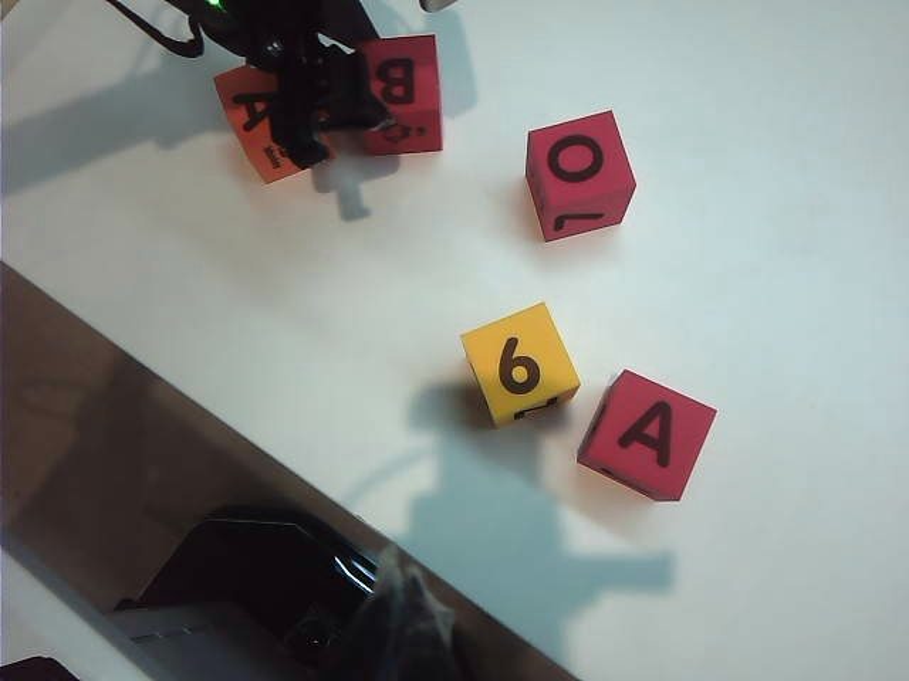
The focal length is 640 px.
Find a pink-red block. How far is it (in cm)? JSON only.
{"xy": [645, 439], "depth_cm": 33.0}
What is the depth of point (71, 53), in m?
0.477
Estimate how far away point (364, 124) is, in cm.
37.1
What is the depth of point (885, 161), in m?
0.412
